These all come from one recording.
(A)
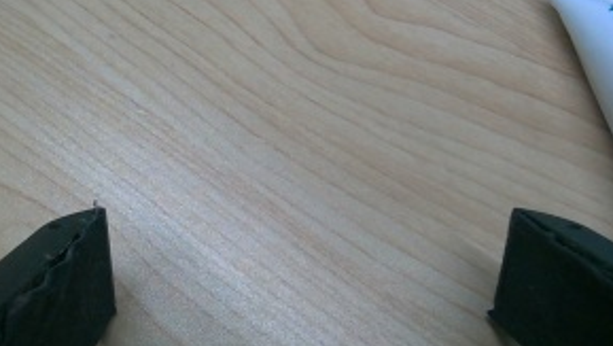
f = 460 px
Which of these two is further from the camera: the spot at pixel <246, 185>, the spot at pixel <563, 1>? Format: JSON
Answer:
{"result": "spot at pixel <563, 1>"}
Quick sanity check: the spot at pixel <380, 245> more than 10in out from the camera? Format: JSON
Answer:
{"result": false}
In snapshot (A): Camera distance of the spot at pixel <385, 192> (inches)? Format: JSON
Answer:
{"result_in": 4.5}
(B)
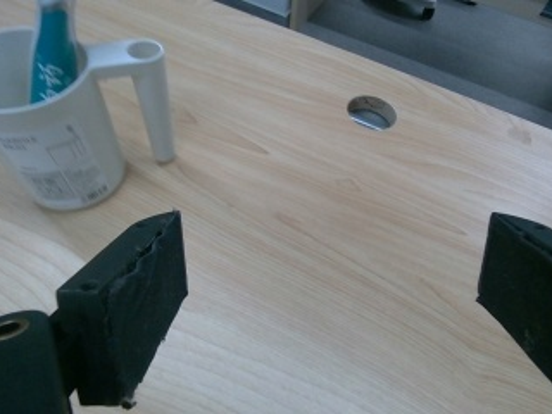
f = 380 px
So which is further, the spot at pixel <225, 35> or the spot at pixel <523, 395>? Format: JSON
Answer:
{"result": "spot at pixel <225, 35>"}
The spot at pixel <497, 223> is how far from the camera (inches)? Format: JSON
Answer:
{"result_in": 3.2}
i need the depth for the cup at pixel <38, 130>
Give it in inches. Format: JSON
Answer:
{"result_in": 8.4}
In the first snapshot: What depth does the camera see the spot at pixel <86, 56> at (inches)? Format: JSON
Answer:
{"result_in": 5.2}
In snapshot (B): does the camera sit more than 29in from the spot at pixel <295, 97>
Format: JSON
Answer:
{"result": false}
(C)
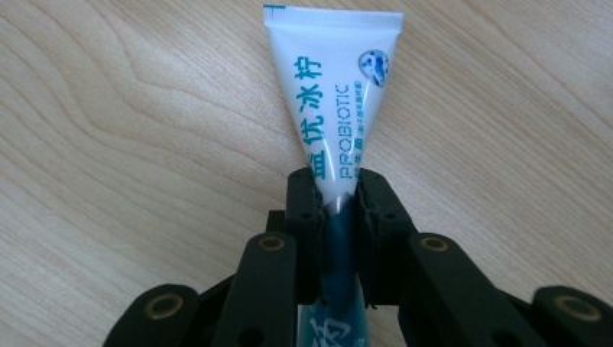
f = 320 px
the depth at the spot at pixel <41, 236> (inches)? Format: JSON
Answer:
{"result_in": 4.6}
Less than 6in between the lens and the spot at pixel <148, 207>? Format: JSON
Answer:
{"result": true}
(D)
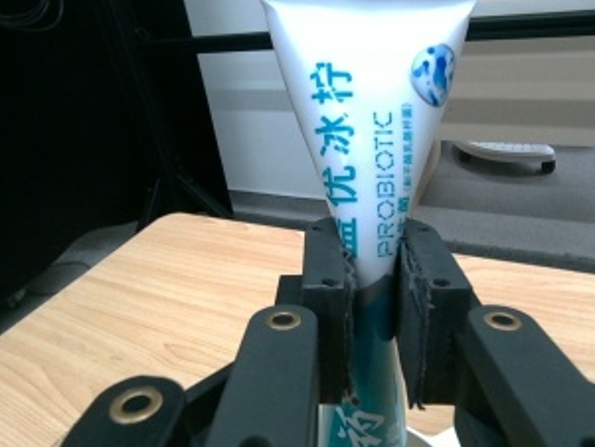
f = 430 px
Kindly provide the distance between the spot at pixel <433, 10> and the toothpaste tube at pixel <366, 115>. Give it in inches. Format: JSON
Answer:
{"result_in": 0.8}
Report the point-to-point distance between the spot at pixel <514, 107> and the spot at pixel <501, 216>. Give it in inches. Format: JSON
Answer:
{"result_in": 17.0}
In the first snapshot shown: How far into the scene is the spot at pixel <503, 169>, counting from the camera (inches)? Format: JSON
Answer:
{"result_in": 4.8}
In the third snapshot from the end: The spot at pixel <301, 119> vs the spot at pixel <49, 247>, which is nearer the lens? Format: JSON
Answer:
{"result": "spot at pixel <49, 247>"}
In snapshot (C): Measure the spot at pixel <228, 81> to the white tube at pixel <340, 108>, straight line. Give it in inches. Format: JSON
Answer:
{"result_in": 2.2}
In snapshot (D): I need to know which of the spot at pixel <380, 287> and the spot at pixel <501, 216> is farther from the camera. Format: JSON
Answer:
{"result": "spot at pixel <501, 216>"}
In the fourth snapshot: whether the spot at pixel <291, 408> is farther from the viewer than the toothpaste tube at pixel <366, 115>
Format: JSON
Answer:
{"result": false}
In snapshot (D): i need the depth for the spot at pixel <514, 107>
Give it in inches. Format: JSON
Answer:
{"result_in": 46.4}
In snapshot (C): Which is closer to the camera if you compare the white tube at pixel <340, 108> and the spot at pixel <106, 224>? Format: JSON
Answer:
{"result": "white tube at pixel <340, 108>"}
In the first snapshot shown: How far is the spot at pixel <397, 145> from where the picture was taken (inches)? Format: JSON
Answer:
{"result_in": 4.8}
